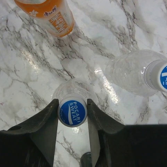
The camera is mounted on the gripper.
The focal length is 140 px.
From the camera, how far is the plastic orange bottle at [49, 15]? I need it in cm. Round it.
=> Approximately 18 cm.
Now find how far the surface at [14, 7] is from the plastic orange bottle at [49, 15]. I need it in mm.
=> I'd say 206 mm.
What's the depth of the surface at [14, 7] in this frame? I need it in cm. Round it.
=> 32 cm from the camera.
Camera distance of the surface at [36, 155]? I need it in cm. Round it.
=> Somewhere near 7 cm.
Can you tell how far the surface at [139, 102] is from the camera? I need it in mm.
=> Depth: 344 mm.
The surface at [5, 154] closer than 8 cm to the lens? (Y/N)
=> Y.
